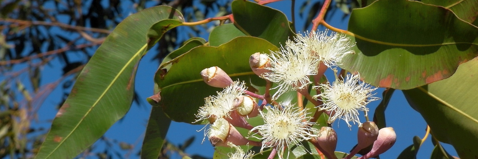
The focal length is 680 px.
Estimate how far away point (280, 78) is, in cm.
36.0
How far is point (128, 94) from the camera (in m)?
0.469
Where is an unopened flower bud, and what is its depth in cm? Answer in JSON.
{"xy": [227, 134], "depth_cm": 35.4}
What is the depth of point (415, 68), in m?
0.363
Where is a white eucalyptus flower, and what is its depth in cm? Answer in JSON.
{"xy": [346, 98], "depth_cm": 35.2}
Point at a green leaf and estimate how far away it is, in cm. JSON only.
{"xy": [191, 82], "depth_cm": 40.7}
